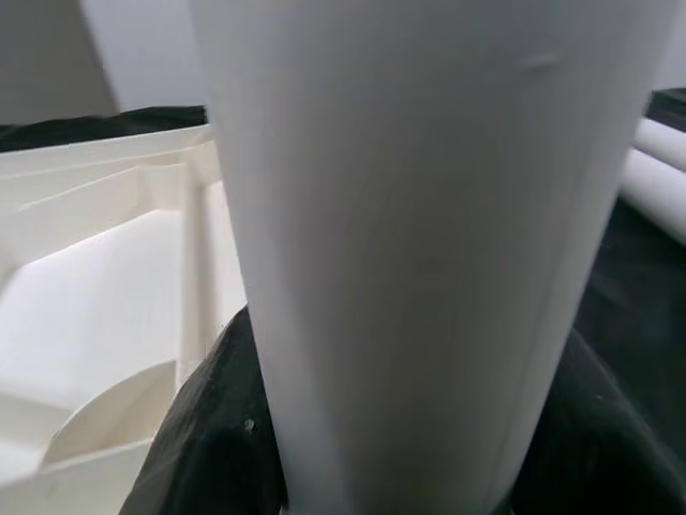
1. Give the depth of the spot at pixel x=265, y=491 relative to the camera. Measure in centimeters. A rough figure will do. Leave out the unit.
6
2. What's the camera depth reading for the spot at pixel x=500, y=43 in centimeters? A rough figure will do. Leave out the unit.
4
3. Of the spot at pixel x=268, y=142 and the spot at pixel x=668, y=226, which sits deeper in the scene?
spot at pixel x=668, y=226
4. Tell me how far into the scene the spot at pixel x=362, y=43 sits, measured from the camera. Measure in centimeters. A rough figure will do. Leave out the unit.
4
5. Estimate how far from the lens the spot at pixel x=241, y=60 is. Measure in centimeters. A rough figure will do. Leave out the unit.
5
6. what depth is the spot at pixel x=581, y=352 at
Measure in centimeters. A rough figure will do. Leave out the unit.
6
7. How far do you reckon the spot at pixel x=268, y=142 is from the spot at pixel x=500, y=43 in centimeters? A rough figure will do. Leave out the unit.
3
